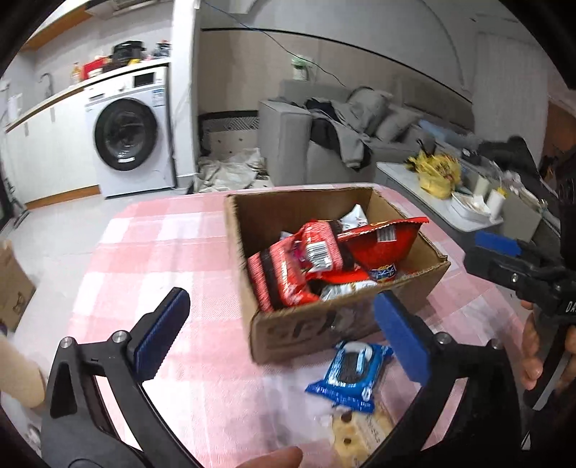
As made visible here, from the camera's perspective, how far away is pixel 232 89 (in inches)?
70.99

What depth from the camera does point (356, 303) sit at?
0.573 feet

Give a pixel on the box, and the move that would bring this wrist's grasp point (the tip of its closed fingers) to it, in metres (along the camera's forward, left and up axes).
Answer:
(346, 324), offset (0.068, -0.061, -0.062)

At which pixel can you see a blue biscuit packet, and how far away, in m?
(351, 374), 0.193 m

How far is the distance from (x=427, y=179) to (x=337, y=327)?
1.18 metres

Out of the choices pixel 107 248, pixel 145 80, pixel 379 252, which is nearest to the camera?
pixel 379 252

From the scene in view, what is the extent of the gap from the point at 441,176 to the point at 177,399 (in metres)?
1.35

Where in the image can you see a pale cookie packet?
[360,428]

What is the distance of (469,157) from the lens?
1.39 meters

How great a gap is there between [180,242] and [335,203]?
280mm

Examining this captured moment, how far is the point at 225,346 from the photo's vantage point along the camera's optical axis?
0.756ft

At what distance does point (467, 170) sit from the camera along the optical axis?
130.3 cm

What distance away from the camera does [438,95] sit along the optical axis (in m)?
2.55

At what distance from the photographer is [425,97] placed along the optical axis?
2.52 metres

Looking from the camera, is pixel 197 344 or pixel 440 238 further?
pixel 440 238

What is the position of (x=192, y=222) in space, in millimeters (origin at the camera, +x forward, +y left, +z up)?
(433, 192, 10)

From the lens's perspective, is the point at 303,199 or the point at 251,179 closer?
the point at 303,199

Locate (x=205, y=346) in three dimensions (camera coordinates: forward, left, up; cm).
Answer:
(22.3, 9.3, -14.2)

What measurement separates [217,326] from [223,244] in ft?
0.54

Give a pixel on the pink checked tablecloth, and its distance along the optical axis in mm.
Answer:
[151,252], 346 mm

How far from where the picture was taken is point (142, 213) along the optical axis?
0.44 m
